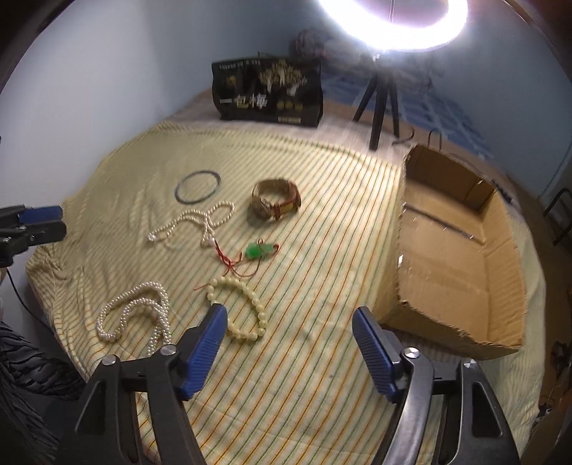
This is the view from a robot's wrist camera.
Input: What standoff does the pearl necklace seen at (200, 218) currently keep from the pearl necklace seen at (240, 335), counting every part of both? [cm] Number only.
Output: 4.3
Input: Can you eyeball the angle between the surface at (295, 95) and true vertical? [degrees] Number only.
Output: 15
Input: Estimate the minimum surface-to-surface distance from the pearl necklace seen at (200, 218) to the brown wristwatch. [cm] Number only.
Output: 2.2
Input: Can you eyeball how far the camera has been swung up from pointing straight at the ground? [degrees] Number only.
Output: 37
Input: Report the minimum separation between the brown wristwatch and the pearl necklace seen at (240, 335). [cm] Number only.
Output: 7.7
